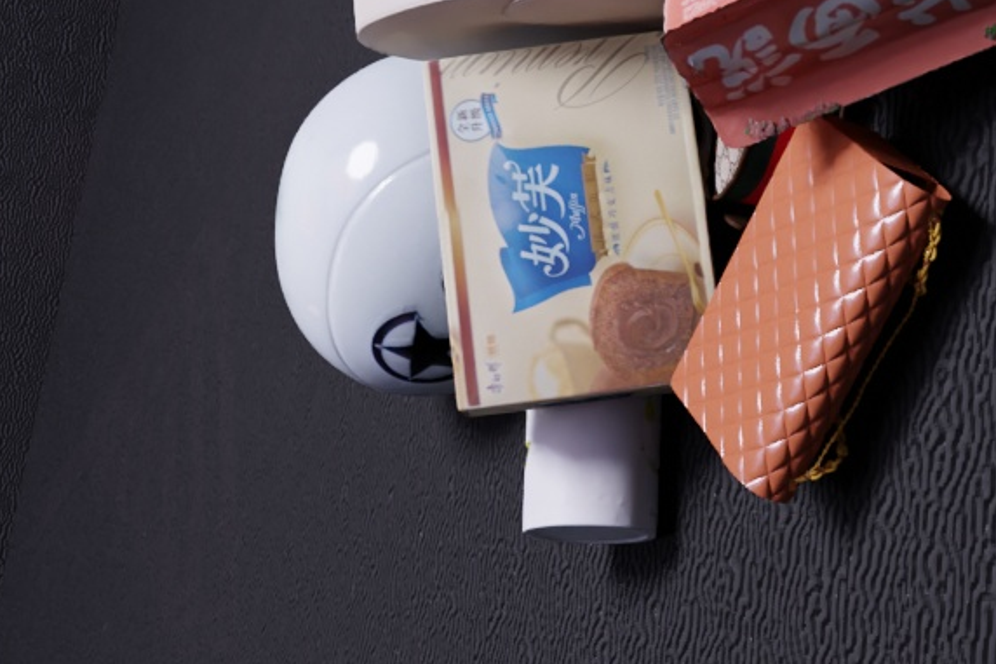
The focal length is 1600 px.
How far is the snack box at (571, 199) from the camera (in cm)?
92.5
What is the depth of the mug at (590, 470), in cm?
96.2
